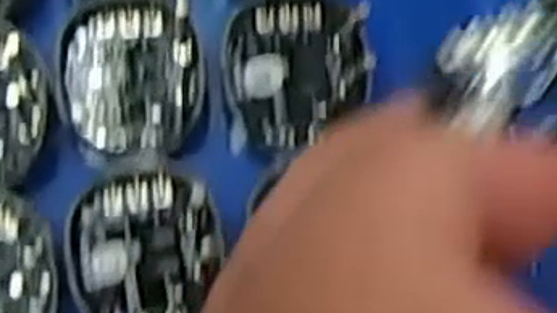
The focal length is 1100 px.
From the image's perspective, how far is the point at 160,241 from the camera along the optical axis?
18.0 centimetres

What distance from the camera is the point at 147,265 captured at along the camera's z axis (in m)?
0.178

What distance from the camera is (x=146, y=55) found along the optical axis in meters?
0.187

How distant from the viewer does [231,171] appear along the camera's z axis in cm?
18.7

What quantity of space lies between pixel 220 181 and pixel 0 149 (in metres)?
0.037

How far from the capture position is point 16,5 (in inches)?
7.38

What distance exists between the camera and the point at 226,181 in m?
0.186

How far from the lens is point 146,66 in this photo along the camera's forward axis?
186 mm

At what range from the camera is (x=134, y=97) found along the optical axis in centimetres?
18.5

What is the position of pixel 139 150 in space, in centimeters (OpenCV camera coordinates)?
(-2.3, -0.1, 18.1)

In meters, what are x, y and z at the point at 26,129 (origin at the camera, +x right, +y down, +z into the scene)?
(-0.042, -0.004, 0.182)

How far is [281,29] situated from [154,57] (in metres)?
0.022

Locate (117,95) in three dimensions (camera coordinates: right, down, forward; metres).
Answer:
(-0.027, -0.010, 0.184)

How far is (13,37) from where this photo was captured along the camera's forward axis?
18.6cm

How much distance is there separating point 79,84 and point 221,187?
3.0 cm
